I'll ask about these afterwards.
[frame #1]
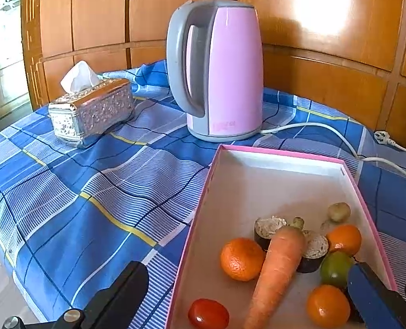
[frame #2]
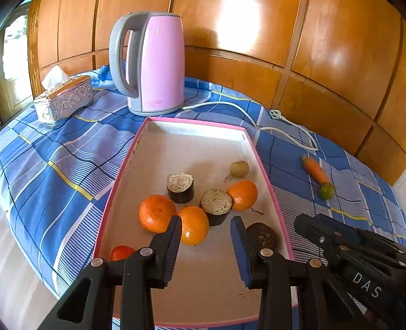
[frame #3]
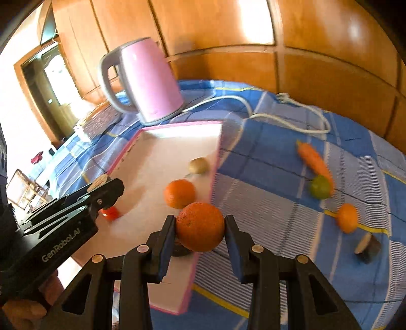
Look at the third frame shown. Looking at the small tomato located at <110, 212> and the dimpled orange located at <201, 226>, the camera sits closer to the dimpled orange.
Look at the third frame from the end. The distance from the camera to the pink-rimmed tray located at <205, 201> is 10.7 inches.
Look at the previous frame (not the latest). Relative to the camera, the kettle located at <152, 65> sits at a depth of 11.2 inches.
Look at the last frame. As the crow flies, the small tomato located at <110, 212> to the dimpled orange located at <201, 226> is 6.5 inches.
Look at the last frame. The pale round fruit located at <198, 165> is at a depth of 8.9 inches.
